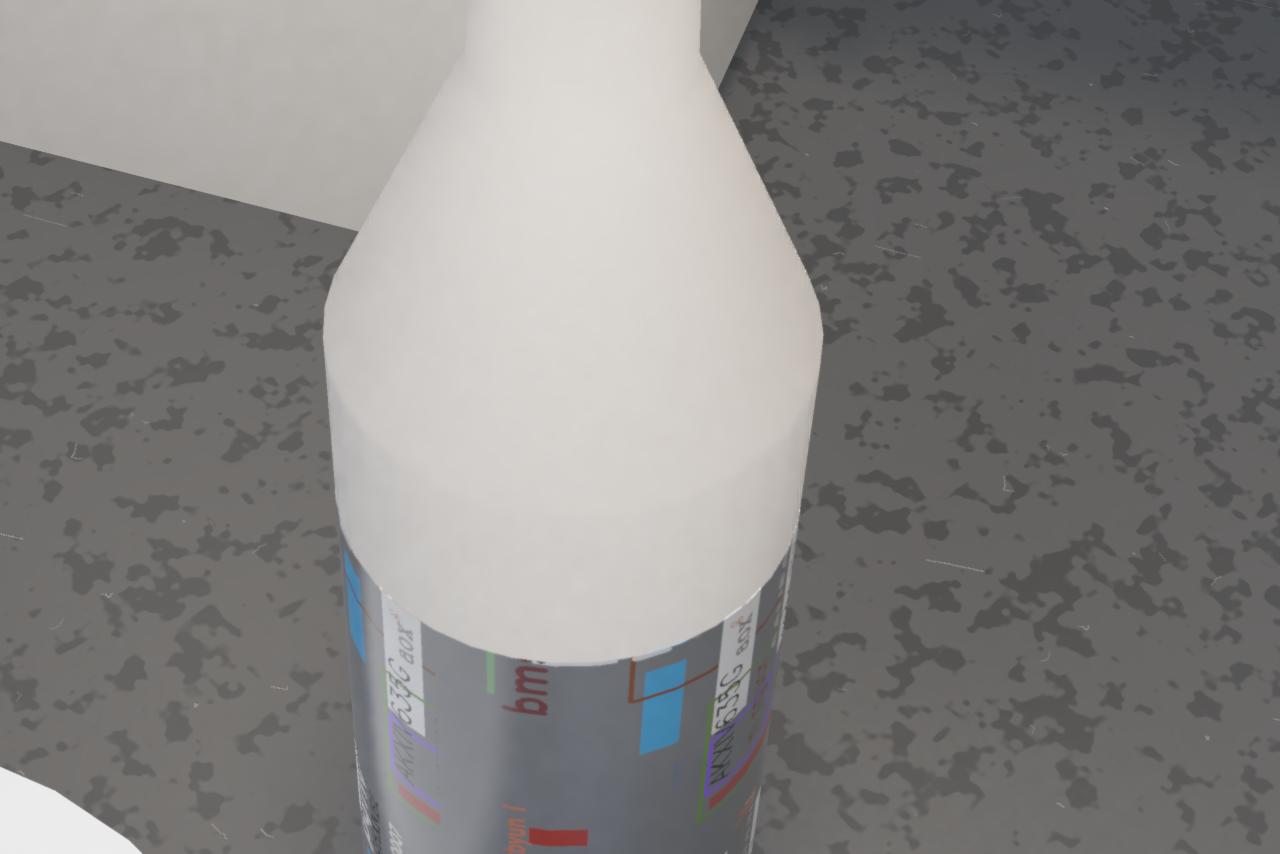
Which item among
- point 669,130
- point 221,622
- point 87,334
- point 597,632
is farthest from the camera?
point 87,334

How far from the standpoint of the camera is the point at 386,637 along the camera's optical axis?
38.6 cm

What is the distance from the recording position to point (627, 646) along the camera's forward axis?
368mm

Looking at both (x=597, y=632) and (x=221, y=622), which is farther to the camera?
(x=221, y=622)

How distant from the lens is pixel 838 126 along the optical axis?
2.244 feet

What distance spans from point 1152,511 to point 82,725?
0.26 m

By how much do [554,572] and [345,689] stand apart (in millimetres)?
205

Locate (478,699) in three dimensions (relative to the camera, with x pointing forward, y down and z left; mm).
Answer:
(380, 43, 25)

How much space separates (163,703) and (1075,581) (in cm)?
21.5

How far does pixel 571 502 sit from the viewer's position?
34.2 centimetres

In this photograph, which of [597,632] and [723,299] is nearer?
[723,299]

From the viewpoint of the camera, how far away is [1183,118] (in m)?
0.69

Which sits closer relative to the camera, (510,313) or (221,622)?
(510,313)

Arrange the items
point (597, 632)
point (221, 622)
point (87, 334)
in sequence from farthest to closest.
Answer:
point (87, 334)
point (221, 622)
point (597, 632)

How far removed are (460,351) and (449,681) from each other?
0.07 m

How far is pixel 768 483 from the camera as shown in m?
0.36

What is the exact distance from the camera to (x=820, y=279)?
642mm

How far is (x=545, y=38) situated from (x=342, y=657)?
27.1cm

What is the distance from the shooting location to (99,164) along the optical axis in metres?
0.66

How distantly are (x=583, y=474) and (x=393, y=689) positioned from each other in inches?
2.88

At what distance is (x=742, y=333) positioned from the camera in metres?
0.34

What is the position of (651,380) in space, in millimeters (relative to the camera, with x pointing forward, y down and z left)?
(336, -6, -2)

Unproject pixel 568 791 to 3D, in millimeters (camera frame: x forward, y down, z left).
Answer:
(395, 60, 12)
